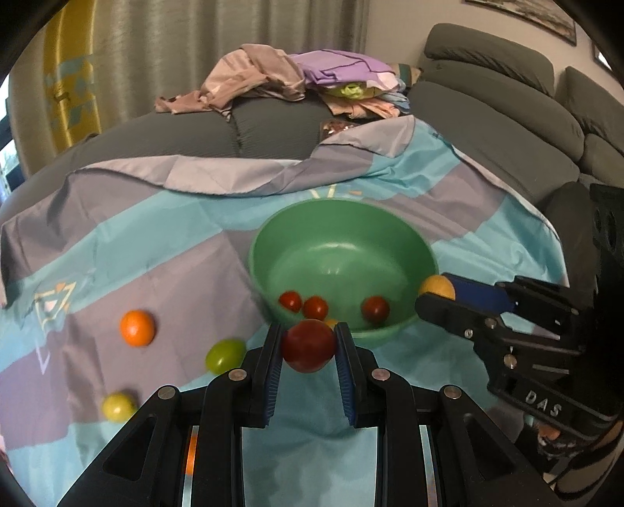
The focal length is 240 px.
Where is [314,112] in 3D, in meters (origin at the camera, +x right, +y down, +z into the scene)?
(0.011, -0.419, 0.553)

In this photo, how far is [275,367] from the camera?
89mm

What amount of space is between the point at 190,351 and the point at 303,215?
0.221 m

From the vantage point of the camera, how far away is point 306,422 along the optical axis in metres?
0.174

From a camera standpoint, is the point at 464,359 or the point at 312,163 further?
the point at 312,163

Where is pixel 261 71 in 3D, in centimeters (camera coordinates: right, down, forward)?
(-11.9, -46.9, 42.6)

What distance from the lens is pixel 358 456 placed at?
151mm

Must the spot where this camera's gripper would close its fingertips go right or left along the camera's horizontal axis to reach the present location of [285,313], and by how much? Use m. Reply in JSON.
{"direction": "left", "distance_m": 0.020}

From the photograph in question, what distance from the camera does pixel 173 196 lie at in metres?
0.427

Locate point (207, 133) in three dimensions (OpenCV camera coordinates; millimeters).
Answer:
(-237, -307, 451)

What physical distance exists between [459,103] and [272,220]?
75.9 centimetres

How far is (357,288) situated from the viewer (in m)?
0.309

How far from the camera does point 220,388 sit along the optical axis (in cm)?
6.9

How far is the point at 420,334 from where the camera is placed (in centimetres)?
25.9

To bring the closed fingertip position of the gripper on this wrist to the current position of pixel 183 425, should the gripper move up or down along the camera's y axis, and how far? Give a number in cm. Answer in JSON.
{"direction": "down", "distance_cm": 1.8}

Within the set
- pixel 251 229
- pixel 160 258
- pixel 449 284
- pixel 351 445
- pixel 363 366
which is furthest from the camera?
pixel 251 229

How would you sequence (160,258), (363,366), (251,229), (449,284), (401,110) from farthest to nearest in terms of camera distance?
(401,110)
(251,229)
(160,258)
(449,284)
(363,366)

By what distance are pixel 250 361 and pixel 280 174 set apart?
0.413m

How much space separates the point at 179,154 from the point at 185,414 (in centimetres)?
52.4

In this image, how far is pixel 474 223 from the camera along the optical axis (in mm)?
466

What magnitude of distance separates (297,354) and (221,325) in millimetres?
182

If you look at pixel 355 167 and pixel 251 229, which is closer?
pixel 251 229

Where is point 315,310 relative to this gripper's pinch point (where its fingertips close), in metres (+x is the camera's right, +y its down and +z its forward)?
(0.005, 0.012, 0.131)

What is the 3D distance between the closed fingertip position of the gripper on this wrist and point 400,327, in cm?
9.5

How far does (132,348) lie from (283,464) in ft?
0.737

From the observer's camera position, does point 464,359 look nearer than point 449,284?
No

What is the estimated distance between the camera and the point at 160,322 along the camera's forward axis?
256mm
